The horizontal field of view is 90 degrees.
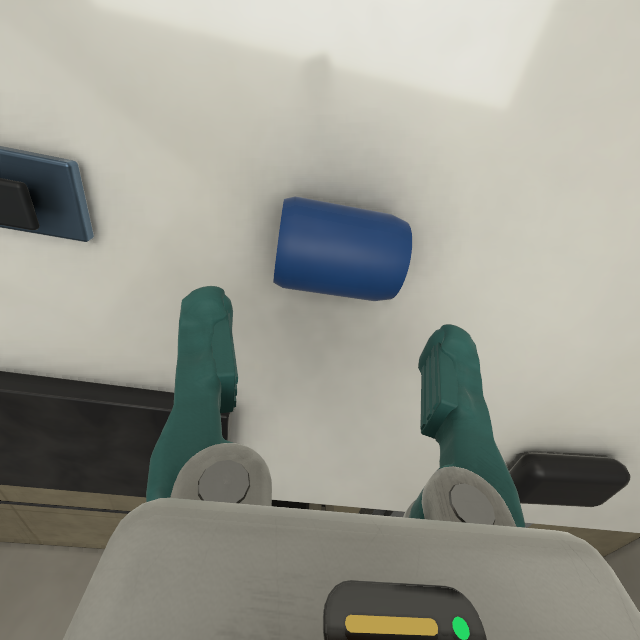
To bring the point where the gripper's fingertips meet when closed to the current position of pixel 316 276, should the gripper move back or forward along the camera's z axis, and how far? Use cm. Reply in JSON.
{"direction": "forward", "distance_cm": 2.2}

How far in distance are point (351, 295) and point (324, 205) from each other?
4.4 centimetres

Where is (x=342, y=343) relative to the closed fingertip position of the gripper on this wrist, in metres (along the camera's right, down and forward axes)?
(0.011, 0.013, 0.100)

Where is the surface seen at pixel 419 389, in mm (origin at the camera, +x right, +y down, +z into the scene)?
(78, 54, 250)

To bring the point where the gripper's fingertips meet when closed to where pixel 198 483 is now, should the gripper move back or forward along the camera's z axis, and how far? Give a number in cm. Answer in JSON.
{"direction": "back", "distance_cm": 6.4}

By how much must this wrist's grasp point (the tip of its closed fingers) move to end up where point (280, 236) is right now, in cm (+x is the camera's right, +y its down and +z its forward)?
(-2.1, -3.9, 1.4)

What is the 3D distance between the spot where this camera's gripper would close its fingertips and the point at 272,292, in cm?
8.6

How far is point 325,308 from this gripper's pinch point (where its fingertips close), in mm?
84

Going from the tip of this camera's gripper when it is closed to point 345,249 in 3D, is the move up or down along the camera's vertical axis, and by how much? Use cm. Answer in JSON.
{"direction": "up", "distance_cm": 3.4}

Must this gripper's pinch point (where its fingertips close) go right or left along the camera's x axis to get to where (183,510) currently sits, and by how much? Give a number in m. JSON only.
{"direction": "left", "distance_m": 0.022}

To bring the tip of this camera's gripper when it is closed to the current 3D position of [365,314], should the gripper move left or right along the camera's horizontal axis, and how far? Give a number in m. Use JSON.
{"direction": "right", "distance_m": 0.025}

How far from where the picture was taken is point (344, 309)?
206 millimetres

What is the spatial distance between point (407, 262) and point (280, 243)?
58 millimetres

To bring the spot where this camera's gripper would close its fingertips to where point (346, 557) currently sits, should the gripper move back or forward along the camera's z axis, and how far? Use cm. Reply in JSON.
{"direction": "back", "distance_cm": 8.2}

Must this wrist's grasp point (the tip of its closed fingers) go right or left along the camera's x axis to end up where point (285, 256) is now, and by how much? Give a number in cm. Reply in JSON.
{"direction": "left", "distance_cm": 1.9}

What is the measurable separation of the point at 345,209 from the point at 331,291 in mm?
38

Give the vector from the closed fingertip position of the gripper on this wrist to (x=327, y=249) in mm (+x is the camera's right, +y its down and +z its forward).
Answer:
(-1, -34, 16)

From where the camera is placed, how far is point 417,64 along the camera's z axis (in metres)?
0.14

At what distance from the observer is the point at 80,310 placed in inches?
8.12

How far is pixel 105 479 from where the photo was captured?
292 mm
